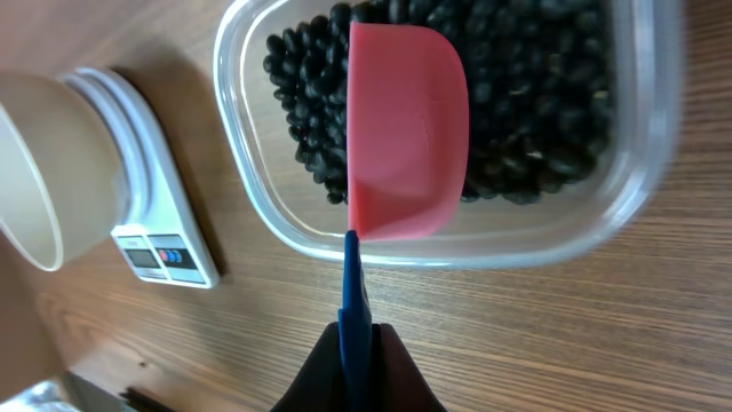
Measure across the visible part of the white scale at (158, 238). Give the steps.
Real size ≈ 21.7 cm
Edges: (91, 68), (177, 286)
Apparent size = √((177 - 91)² + (286 - 68)²) = 234 px
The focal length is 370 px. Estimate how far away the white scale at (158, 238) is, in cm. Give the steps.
Depth = focal length × real size / apparent size = 370 × 21.7 / 234 = 34.3 cm
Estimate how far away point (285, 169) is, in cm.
26.6
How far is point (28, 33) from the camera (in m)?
0.406
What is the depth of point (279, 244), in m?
0.299
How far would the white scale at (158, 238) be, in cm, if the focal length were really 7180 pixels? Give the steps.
Depth = focal length × real size / apparent size = 7180 × 21.7 / 234 = 665.8 cm
